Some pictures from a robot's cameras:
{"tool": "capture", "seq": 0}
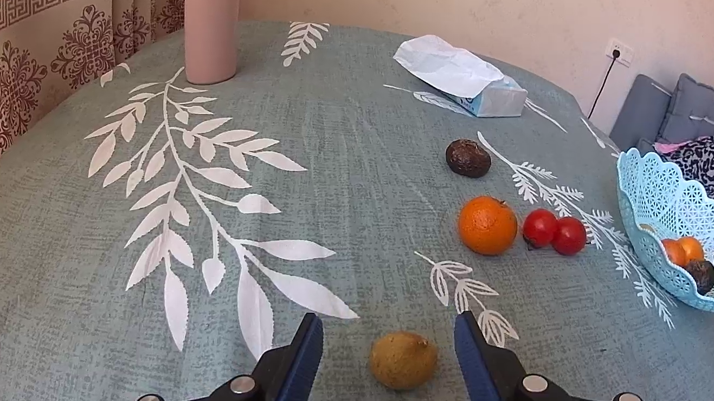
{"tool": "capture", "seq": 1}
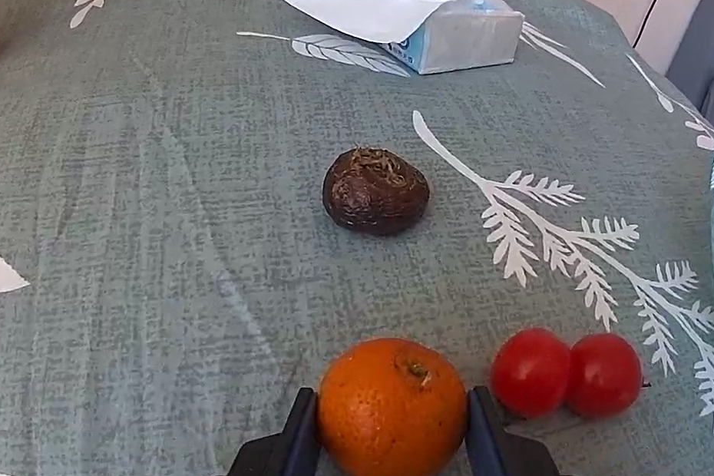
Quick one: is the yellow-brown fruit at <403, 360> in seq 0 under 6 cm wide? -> yes
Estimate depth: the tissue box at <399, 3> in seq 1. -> 22.9 cm
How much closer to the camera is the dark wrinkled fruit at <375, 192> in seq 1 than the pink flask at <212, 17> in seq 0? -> 9.8 cm
